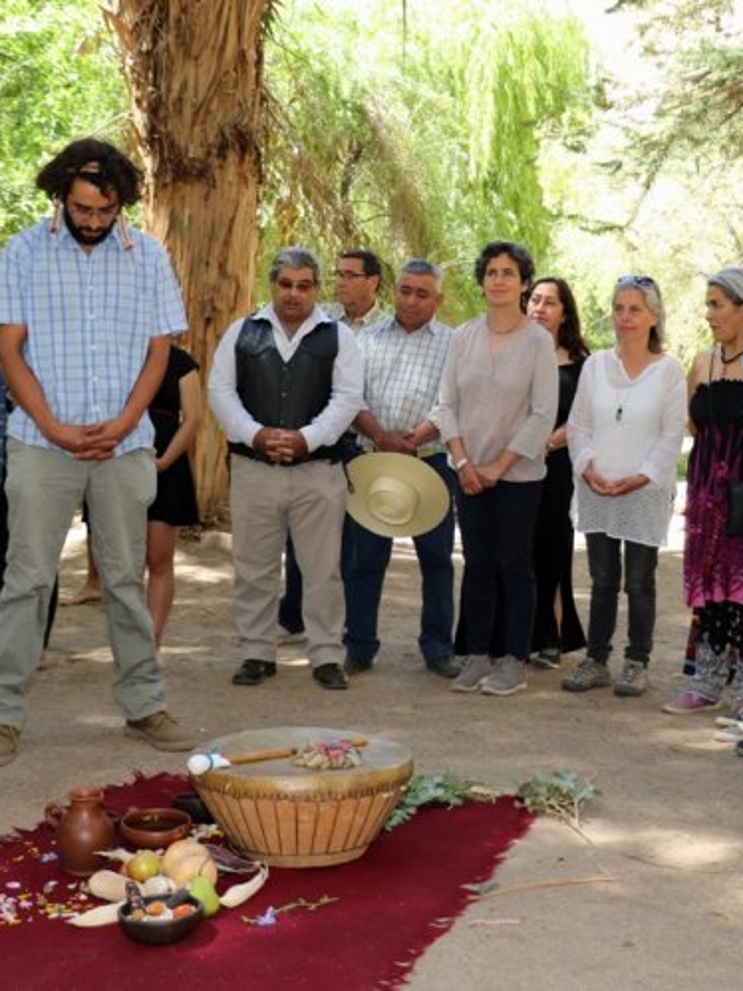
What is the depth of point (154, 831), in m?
4.270
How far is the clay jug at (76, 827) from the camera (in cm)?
415.2
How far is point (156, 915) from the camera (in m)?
3.598
